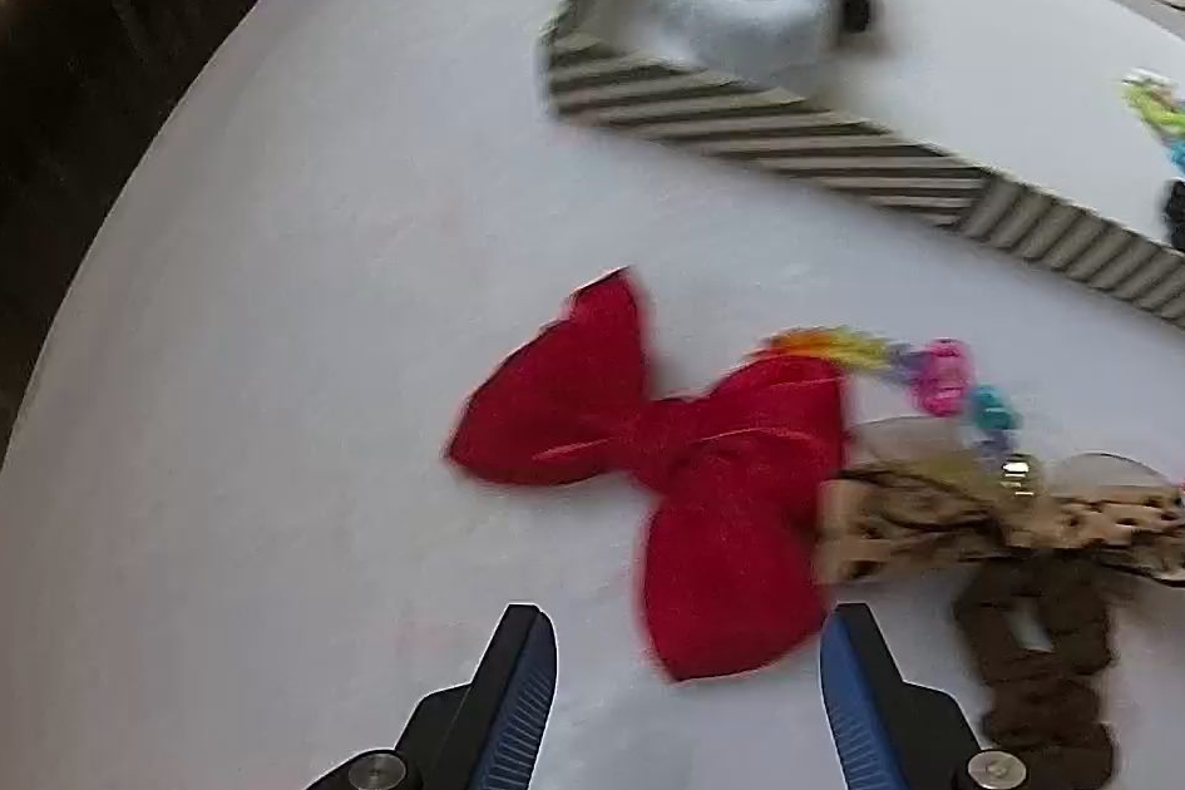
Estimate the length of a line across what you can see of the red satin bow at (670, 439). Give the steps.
Physical size ≈ 9.6 cm
Edges: (553, 324), (816, 583)
Size in pixels = √((816 - 553)² + (583 - 324)²) = 369 px
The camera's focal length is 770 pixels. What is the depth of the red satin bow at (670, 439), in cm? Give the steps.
Distance = focal length · physical size / size in pixels = 770 · 9.6 / 369 = 20.0 cm
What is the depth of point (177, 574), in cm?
18.0
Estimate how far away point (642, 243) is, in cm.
23.6
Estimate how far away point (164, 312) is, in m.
0.206
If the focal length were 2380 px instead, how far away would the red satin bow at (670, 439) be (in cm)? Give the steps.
Distance = focal length · physical size / size in pixels = 2380 · 9.6 / 369 = 61.9 cm
